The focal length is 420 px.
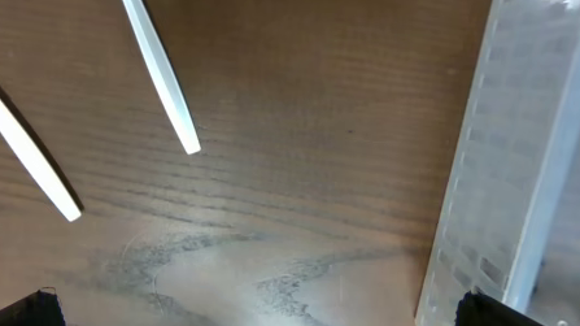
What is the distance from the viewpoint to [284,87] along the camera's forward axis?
0.728 feet

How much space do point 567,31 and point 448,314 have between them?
0.449 ft

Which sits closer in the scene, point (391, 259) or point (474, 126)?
point (474, 126)

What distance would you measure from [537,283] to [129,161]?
24.6 cm

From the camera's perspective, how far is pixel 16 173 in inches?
8.46

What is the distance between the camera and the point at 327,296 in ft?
0.815

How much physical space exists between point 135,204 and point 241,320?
0.092 metres

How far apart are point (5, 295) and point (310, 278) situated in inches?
6.95

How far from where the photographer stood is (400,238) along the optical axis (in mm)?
246

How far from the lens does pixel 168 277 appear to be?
9.28 inches

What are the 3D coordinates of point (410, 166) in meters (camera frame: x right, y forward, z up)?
(0.066, 0.238, -0.002)

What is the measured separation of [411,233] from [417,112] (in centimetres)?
6.8

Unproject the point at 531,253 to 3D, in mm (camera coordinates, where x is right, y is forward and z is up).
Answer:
(86, 157, -32)

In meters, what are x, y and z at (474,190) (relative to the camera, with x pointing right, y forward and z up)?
(0.089, 0.212, -0.013)

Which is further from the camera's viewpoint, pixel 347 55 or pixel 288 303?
pixel 288 303

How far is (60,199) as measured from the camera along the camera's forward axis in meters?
0.220

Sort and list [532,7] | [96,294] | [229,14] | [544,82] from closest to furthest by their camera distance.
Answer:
[544,82], [532,7], [229,14], [96,294]

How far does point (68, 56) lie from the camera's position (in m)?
0.206

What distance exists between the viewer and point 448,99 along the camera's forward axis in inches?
9.15

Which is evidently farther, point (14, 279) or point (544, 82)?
point (14, 279)

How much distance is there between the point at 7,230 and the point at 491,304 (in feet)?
0.781

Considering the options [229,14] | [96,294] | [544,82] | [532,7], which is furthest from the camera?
[96,294]

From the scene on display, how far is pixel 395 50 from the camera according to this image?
224 millimetres
